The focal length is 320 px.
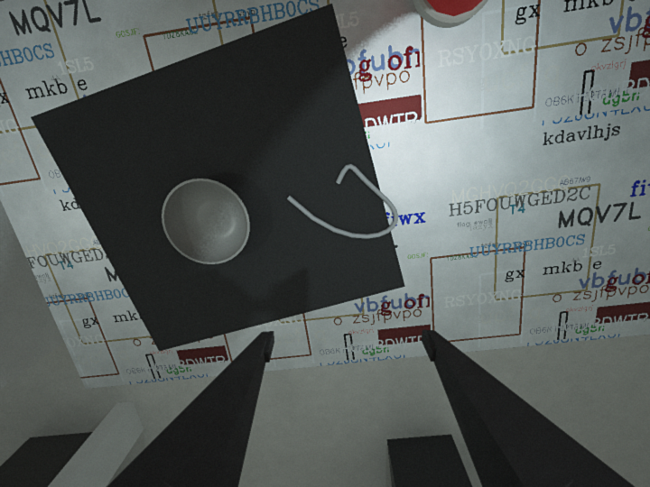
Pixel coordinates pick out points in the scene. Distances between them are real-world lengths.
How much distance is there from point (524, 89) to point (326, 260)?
337 millimetres

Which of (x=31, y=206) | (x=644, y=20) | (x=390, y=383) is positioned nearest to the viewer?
(x=644, y=20)

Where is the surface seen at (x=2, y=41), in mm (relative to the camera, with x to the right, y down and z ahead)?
(-400, -251, 393)

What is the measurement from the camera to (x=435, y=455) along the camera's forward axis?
62.16 inches

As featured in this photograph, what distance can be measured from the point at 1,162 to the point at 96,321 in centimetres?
26.2

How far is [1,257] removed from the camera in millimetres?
640

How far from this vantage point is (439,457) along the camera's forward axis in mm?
1568

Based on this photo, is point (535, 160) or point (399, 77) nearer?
point (399, 77)

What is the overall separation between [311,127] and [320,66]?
7.3cm

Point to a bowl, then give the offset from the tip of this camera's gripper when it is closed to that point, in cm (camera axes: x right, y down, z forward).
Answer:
(206, 221), offset (-18.2, -8.3, 27.6)

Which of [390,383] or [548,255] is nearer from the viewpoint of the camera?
[548,255]

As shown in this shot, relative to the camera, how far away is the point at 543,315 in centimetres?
49.0

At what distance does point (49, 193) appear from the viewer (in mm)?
451

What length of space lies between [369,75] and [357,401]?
1.611m

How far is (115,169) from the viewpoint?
1.436 feet

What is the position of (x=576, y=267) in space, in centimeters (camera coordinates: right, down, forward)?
(36.9, 3.5, 46.5)

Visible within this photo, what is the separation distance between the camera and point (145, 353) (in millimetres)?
531

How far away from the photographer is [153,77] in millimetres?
401
